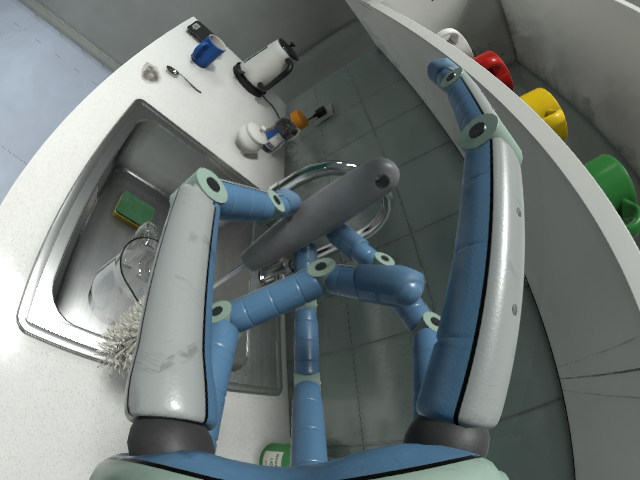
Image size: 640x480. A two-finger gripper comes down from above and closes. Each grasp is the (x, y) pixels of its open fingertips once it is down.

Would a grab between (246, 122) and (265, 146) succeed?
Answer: Yes

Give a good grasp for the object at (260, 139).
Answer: [[245, 123], [265, 145]]

